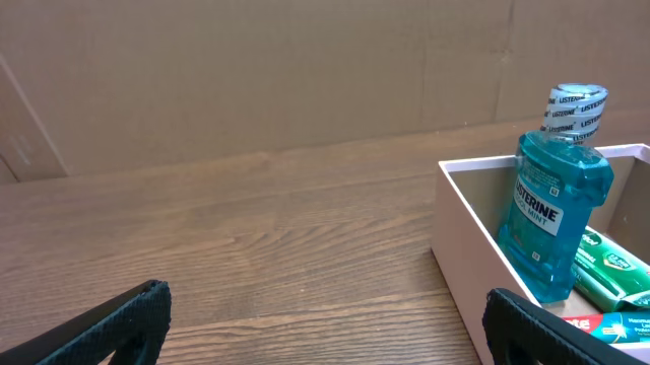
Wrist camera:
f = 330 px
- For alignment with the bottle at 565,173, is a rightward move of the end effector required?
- yes
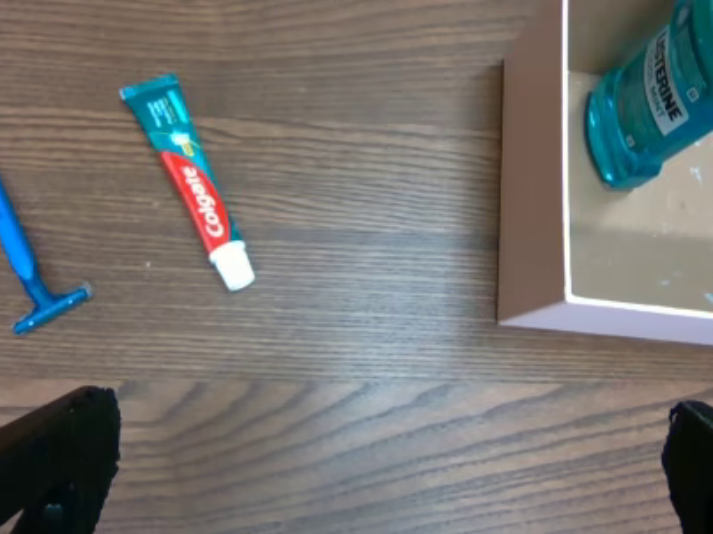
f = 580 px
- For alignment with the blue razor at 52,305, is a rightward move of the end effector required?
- no
